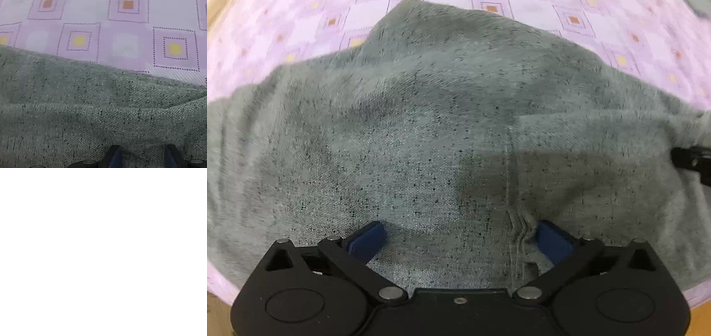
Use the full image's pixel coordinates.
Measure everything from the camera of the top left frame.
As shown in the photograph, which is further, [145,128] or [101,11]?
[101,11]

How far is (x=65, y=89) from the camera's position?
0.515ft

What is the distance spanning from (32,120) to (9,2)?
0.489 feet

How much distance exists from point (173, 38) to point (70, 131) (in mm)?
114

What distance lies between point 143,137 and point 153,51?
0.081 metres

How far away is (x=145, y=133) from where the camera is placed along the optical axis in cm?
13.1

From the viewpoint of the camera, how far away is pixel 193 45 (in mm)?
185

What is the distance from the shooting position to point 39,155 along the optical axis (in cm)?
13.9

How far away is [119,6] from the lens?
8.25 inches

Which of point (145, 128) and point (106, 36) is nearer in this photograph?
point (145, 128)

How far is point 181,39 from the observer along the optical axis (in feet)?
0.619

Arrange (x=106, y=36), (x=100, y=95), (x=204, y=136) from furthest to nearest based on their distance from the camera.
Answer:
(x=106, y=36) → (x=100, y=95) → (x=204, y=136)

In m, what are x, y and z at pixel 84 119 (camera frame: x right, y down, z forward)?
(-0.011, 0.021, 0.140)

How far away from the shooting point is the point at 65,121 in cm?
14.4

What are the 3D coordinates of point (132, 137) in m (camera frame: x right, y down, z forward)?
(0.016, 0.030, 0.132)

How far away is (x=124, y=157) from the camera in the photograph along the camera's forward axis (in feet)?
0.431

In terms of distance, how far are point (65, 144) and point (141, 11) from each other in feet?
0.435
